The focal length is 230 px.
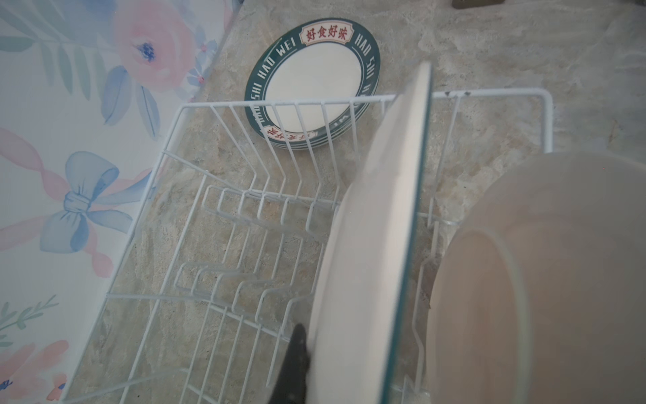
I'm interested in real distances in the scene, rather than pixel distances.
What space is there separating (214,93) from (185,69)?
0.083 meters

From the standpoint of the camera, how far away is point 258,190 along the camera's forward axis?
0.331 metres

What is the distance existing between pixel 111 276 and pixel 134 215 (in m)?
0.100

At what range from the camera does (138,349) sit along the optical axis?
0.319 m

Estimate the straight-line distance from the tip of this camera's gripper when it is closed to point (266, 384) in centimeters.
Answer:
21.6

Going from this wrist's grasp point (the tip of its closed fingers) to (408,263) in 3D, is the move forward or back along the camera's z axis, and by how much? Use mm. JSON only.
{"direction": "back", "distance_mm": 45}

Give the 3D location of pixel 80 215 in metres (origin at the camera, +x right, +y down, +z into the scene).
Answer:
(-0.359, 0.011, 0.342)

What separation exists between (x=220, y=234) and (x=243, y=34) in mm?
374

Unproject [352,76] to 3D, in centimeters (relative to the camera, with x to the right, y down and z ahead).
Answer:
(4.8, -17.2, 31.8)

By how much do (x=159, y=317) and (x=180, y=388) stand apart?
0.308 ft

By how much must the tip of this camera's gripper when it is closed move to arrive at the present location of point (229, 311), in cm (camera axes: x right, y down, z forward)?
(-11.3, 7.5, 19.8)

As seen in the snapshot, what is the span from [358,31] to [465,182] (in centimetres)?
23.7

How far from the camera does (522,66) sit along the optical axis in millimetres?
267

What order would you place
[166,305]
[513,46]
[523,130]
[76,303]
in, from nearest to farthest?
[523,130] < [513,46] < [166,305] < [76,303]

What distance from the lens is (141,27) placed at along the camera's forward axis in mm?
366

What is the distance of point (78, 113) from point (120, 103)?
0.056 m

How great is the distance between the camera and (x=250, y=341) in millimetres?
273

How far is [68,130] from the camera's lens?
0.314 metres

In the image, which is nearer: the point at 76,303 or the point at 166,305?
the point at 166,305

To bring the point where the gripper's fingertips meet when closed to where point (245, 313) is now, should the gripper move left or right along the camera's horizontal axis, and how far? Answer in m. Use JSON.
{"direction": "left", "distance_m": 0.090}

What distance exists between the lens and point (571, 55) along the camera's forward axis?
0.834ft

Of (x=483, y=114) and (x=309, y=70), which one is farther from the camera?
(x=309, y=70)

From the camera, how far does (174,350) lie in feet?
0.989

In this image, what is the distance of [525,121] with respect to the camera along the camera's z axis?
9.83 inches

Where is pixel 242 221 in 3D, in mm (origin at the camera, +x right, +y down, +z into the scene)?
(-108, 19, 321)

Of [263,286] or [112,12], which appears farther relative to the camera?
[112,12]

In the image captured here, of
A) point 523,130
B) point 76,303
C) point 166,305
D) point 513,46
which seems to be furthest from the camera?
point 76,303
